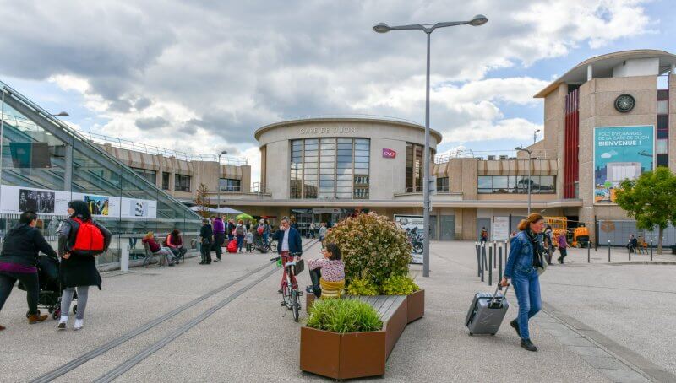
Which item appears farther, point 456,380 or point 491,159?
point 491,159

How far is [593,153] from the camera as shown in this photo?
4031cm

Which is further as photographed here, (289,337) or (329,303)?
(289,337)

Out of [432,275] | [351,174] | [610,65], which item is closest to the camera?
[432,275]

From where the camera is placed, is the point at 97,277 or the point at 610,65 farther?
the point at 610,65

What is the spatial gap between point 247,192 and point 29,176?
4233cm

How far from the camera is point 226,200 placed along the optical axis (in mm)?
52625

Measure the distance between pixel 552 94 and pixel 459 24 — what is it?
1524 inches

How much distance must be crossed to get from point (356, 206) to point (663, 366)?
4535cm

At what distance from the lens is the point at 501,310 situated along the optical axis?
6.62 meters

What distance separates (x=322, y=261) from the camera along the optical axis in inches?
278

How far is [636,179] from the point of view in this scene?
35.1 metres

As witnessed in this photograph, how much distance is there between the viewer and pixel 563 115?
4550 centimetres

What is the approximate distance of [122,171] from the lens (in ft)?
52.3

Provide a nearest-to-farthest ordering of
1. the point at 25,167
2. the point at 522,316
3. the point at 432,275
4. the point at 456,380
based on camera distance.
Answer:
1. the point at 456,380
2. the point at 522,316
3. the point at 25,167
4. the point at 432,275

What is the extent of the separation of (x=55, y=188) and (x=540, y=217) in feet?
39.0

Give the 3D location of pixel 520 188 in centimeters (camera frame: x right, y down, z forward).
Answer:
(1781, -29, 4731)

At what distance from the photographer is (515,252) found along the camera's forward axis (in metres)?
6.26

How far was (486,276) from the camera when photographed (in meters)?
14.8

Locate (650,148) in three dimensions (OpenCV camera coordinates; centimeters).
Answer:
(2511, -343, 3909)

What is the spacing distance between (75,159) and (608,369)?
44.9ft

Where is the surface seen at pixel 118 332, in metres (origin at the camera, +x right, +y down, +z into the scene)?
(-2.97, 1.92, 6.59)

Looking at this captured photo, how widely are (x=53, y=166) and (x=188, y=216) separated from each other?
25.4 ft
